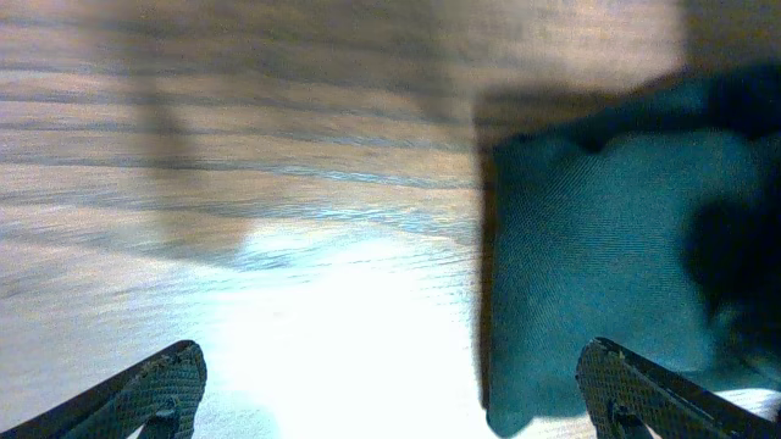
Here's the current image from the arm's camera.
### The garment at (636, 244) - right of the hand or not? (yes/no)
yes

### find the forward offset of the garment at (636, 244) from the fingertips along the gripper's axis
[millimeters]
roughly 60 mm

